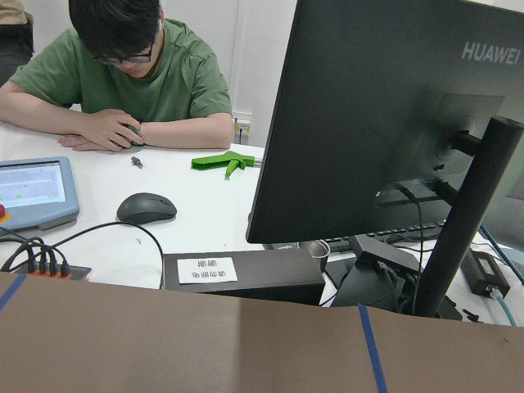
Report the vector from the camera to the mouse as three numbers in inches, with axes x right, y down, z forward. [-8.8, 1.0, 27.9]
Locate the black monitor in 3D relative to the camera. Output x, y, z in inches, where the axes are x right, y down, z forward. [5.7, -4.8, 16.5]
